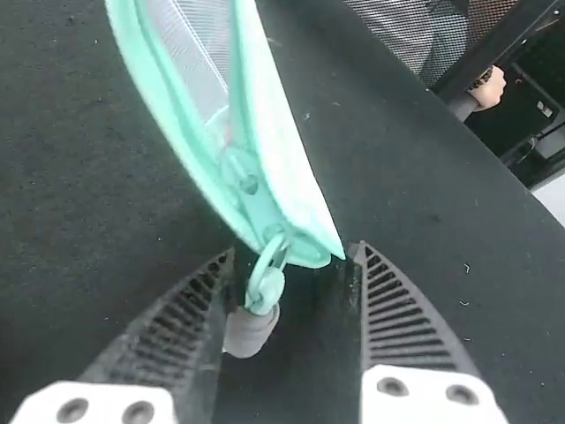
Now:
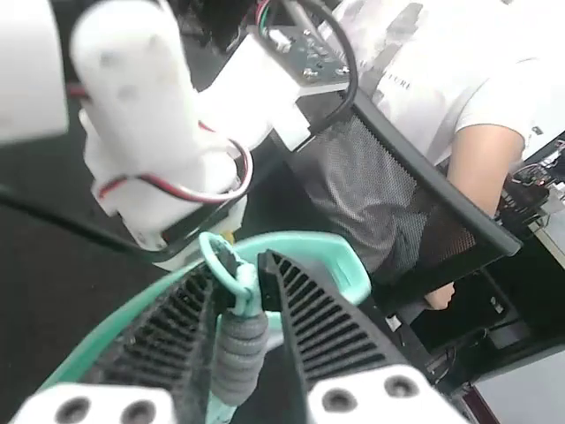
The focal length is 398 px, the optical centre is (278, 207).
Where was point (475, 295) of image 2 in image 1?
[519, 106]
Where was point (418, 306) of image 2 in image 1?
[467, 104]
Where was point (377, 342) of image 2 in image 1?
on the gripper
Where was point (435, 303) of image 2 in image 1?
[485, 99]
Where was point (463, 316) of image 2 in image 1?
[508, 132]
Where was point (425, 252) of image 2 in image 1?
[475, 23]
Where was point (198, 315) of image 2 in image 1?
on the gripper
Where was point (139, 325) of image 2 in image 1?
on the gripper
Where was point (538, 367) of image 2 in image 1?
out of view
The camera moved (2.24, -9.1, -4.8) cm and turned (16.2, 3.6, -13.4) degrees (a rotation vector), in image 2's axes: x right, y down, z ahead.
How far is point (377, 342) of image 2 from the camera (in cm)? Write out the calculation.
In image 1: it moves with the camera, so can't triangulate
Estimated depth ≈ 8.8 cm
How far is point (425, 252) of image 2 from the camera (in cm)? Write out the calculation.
In image 1: (475, 23)
Lens distortion: small
With the camera's turn undone = (475, 23) rotated by (-16.2, -3.6, 13.4) degrees = (454, 191)
Shift in y = 191 - 252 = -61 px
Pixels from centre = 191 - 207 = -16 px
Depth = (focal length * move down - pixels from centre * move ahead) / shift = (398 * (-9.1) - (-16) * (-4.8)) / (-61) = (-3621.8 - 76.8) / (-61) = -3698.6 / (-61) = 60.6 cm
